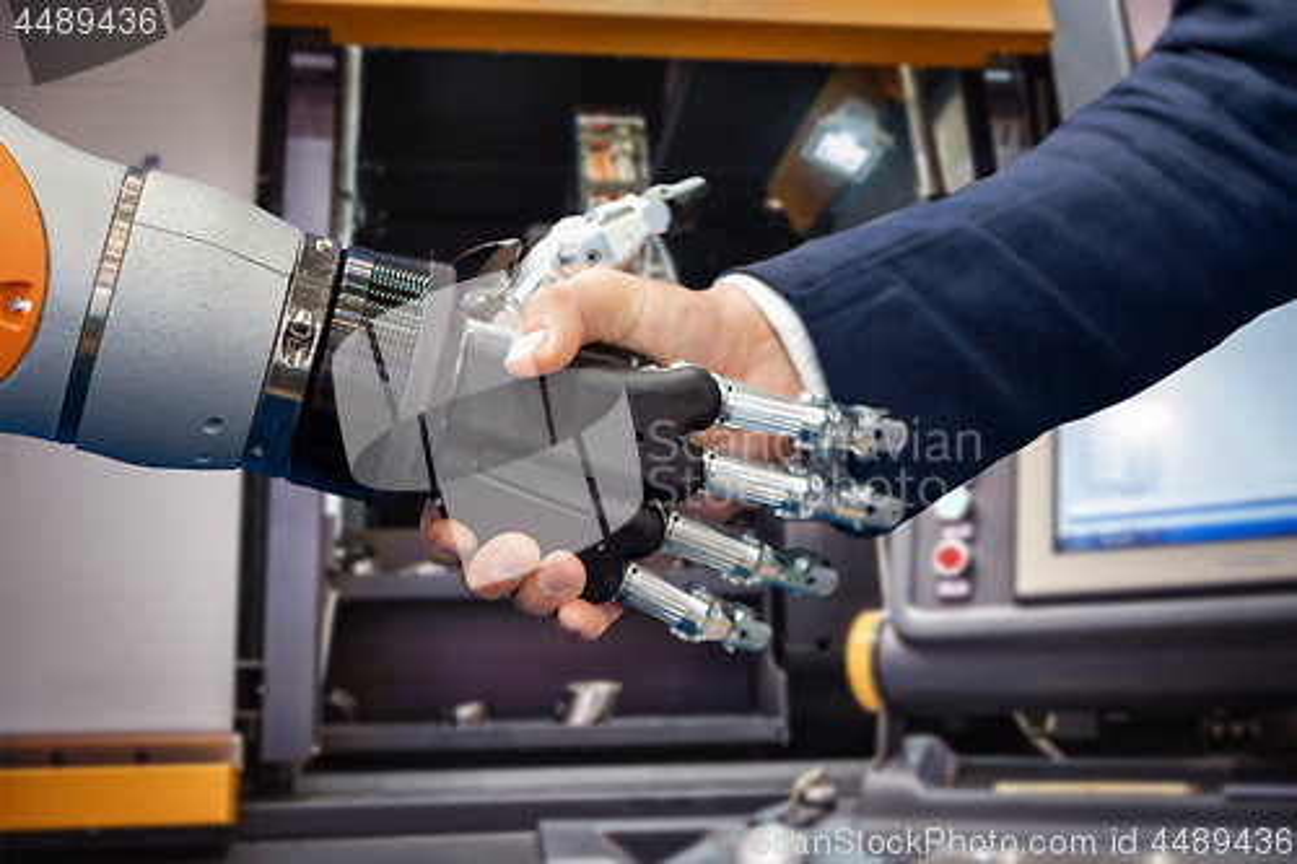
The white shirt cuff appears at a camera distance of 16.6 inches.
